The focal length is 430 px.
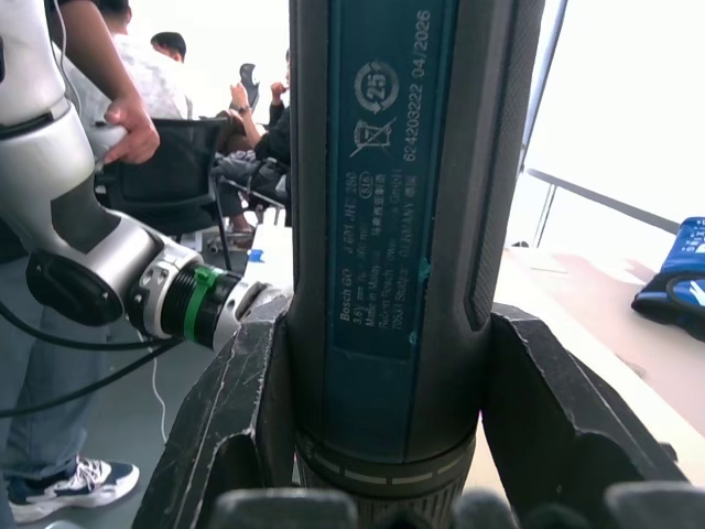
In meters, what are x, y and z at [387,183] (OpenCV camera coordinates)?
(0.004, -0.010, 0.061)

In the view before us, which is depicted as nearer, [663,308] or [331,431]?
[331,431]

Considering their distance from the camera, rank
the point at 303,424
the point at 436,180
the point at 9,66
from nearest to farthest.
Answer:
the point at 436,180
the point at 303,424
the point at 9,66

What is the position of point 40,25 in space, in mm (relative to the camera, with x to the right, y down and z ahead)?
(-162, -119, 220)

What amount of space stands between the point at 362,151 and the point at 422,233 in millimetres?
14

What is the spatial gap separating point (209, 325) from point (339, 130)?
24.1 cm

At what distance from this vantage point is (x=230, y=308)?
274 millimetres

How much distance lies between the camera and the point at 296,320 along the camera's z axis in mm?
75

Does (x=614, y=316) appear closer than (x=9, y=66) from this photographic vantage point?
No

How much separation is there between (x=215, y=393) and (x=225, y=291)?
22.5 centimetres

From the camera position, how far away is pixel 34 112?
22.6 centimetres

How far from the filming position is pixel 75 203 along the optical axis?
0.847 feet

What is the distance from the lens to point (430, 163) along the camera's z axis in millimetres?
59

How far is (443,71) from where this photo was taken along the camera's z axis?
0.06 metres

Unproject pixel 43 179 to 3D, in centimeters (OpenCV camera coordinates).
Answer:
(-17.5, -4.4, 23.9)

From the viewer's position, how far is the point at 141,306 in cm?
27.8

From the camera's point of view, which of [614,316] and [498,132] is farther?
[614,316]

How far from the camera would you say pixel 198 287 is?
0.28m

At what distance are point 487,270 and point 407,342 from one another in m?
0.02

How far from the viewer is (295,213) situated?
69 millimetres

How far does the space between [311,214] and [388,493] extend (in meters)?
0.05

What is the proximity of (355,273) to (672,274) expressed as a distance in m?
0.67

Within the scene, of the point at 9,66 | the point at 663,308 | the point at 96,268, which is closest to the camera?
the point at 9,66
